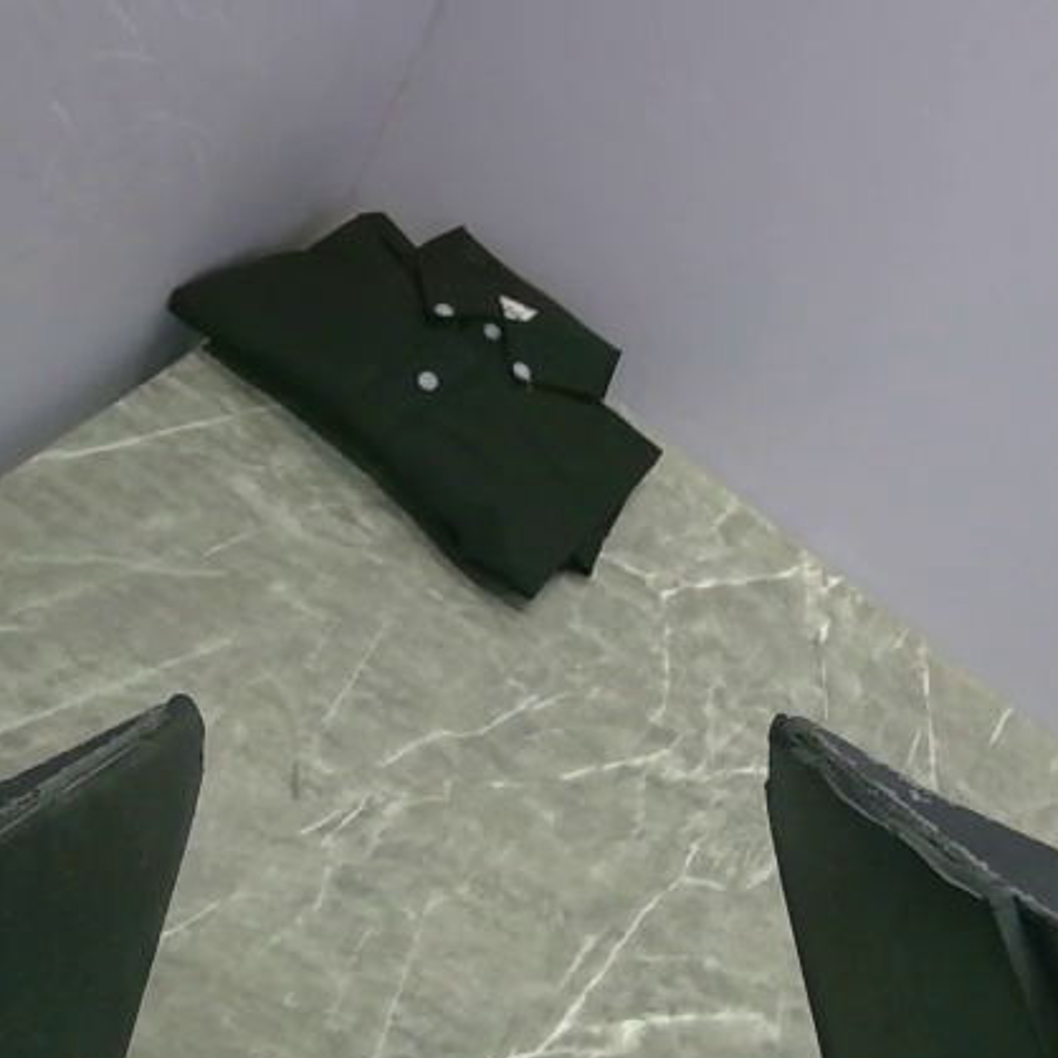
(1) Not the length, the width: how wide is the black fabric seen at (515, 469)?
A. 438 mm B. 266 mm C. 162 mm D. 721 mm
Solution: B
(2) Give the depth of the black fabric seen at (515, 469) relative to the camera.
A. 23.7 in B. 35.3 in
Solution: A
